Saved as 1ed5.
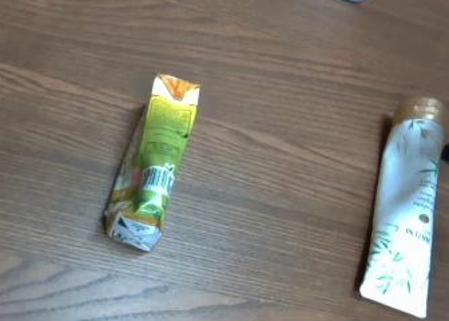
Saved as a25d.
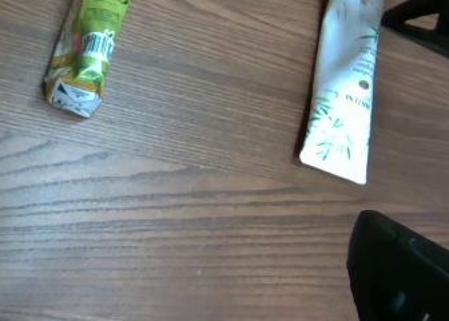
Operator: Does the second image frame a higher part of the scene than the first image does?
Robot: No.
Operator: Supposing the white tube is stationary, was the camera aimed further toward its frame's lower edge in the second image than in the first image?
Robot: Yes.
